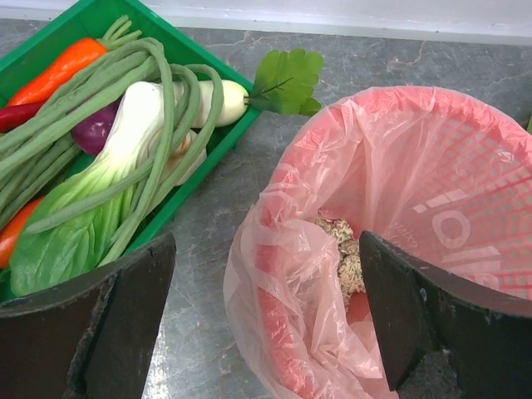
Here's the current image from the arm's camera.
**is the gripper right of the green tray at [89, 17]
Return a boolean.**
True

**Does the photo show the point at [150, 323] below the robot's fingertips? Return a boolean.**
True.

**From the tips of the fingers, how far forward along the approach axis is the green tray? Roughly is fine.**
34cm.

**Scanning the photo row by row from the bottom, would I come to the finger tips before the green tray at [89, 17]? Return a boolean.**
True.

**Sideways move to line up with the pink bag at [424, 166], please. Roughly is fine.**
14cm to the right.

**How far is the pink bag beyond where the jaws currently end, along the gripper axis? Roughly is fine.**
12cm.

